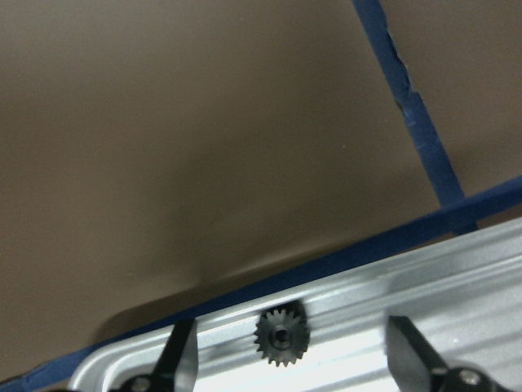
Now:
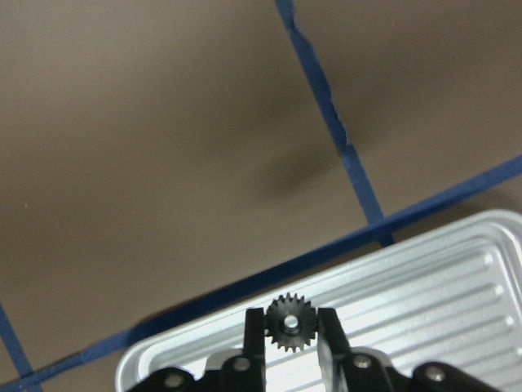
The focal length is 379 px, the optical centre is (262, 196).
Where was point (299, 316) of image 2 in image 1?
on the gripper
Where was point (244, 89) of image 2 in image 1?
out of view
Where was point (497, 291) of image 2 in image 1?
out of view
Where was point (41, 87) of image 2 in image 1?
out of view
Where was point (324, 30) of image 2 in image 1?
out of view
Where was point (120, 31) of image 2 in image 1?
out of view
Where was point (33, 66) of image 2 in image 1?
out of view
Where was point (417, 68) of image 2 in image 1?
out of view
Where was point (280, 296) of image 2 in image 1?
moved
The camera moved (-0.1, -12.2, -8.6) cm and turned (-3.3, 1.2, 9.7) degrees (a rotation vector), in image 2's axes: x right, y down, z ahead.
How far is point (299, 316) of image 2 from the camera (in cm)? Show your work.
Match in image 1: it moves with the camera, so can't triangulate
Depth by eye ≈ 14.6 cm
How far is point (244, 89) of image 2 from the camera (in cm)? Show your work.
Match in image 1: out of view, so can't triangulate
Depth by eye ≈ 23.9 cm
